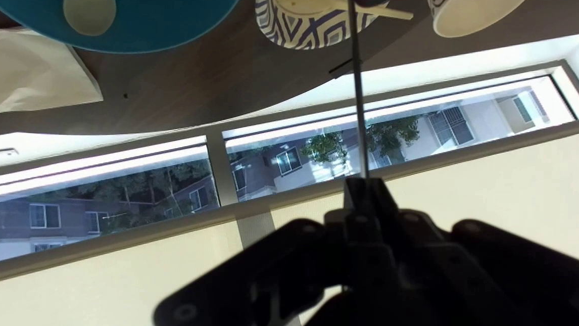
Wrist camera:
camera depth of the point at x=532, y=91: 54 inches
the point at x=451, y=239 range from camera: 5 inches
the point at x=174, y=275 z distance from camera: 32 inches
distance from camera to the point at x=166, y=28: 13 inches
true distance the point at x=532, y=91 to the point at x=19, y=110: 61 inches
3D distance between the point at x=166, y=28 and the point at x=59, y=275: 27 inches
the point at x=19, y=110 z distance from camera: 18 inches
